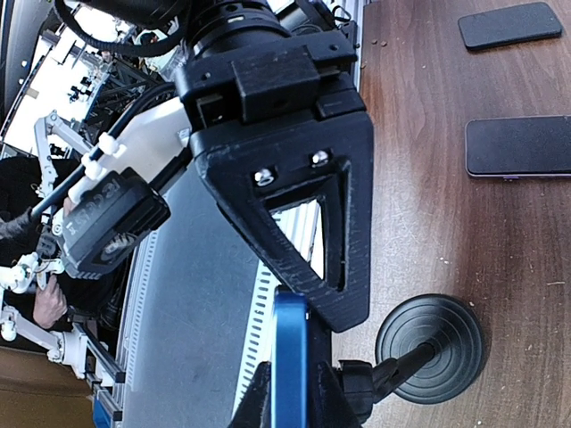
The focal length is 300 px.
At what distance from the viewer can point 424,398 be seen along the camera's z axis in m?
0.236

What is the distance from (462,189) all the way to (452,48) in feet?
0.697

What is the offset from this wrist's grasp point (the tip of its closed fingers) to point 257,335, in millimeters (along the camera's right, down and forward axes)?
(-46, 115, 298)

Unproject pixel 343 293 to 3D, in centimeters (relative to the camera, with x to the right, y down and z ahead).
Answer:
(2.0, 3.0, 10.9)

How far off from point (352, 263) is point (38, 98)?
367.0cm

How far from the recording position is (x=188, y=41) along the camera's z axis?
12.9 cm

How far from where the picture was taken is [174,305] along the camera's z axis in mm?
529

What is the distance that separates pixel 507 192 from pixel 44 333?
1.116m

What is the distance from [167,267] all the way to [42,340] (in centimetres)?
56.5

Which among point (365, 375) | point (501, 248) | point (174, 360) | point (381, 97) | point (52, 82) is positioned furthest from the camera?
point (52, 82)

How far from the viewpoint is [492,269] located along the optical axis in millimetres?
245

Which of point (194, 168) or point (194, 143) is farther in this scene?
point (194, 168)

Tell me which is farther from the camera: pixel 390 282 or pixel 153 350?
pixel 153 350

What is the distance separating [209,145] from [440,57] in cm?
38.9

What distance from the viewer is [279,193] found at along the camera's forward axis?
121 millimetres

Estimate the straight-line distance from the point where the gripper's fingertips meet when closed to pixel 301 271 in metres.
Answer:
0.036

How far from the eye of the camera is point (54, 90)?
2395 mm

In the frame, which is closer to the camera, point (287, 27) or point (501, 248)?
point (501, 248)

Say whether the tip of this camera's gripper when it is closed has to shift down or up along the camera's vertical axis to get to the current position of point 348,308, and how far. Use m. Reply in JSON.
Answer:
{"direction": "up", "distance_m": 0.018}

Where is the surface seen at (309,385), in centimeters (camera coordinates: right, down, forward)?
(0.5, 4.8, 7.4)

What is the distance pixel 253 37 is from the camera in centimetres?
11.9

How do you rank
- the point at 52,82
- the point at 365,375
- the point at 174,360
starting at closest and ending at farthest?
the point at 365,375 < the point at 174,360 < the point at 52,82

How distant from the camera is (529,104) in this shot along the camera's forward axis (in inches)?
10.05

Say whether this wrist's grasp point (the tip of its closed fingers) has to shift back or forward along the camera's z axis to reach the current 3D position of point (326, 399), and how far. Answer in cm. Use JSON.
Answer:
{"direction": "back", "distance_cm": 2.5}

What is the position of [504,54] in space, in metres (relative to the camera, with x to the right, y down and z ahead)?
(0.276, -0.202, 0.285)

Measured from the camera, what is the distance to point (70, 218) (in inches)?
4.10

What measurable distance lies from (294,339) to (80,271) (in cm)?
9.7
